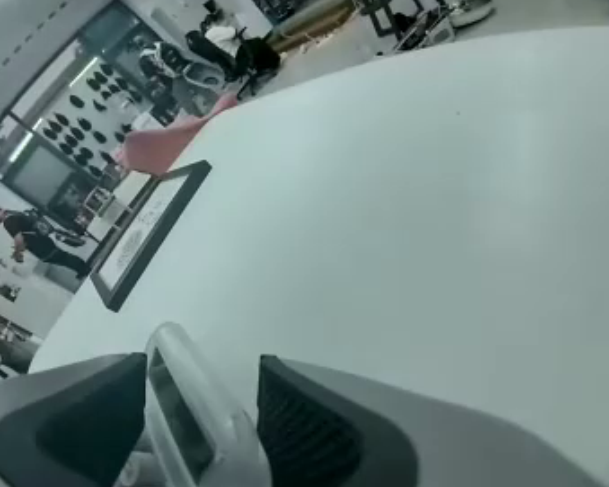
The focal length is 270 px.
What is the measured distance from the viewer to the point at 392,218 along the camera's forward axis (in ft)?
0.462

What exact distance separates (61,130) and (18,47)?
4.853 ft

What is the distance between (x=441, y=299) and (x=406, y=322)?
0.016 m

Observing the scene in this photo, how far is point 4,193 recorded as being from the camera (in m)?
2.355

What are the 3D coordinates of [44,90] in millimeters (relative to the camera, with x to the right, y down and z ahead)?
(-3813, -2439, 2511)

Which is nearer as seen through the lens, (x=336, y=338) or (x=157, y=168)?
(x=336, y=338)

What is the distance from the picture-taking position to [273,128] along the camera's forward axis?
0.896 feet

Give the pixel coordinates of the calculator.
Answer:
(184, 462)

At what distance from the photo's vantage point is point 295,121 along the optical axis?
0.253m

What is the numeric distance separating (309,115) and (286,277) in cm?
16.2

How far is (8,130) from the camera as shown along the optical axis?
2.259 metres

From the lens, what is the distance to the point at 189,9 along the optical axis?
316.4 centimetres

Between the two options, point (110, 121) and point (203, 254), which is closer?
point (203, 254)

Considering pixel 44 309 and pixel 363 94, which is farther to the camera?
pixel 44 309

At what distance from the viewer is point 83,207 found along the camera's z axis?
327.9cm

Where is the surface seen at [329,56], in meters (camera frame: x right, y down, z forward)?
(0.368, -1.891, 2.553)

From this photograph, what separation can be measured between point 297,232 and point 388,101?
0.383ft

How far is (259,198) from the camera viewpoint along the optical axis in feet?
0.703
